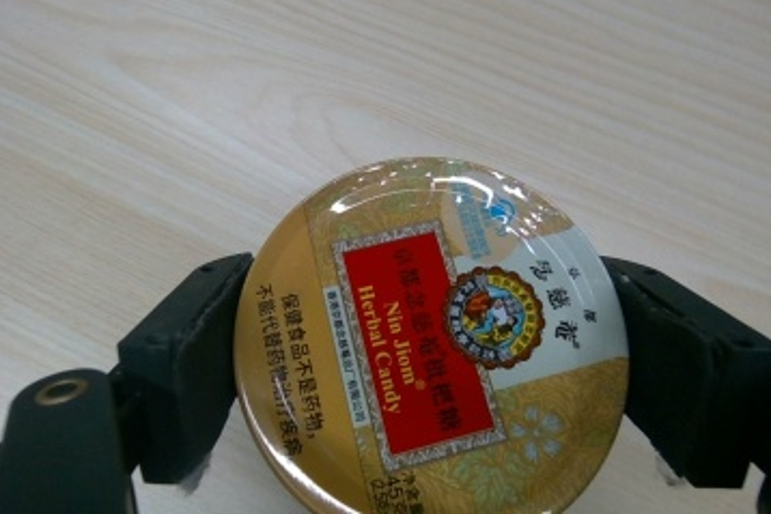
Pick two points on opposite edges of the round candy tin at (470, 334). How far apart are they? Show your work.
Actual size ≈ 6.3 cm
Edge pixels: (235, 334), (623, 334)
Size in pixels = 623 - 235 = 388 px
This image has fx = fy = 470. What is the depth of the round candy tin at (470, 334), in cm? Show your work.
Depth = focal length · actual size / size in pixels = 470 · 6.3 / 388 = 7.6 cm
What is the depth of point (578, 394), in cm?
7.3
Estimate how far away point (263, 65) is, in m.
0.19
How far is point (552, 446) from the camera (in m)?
0.07
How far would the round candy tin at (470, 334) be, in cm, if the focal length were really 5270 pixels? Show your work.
Depth = focal length · actual size / size in pixels = 5270 · 6.3 / 388 = 85.6 cm
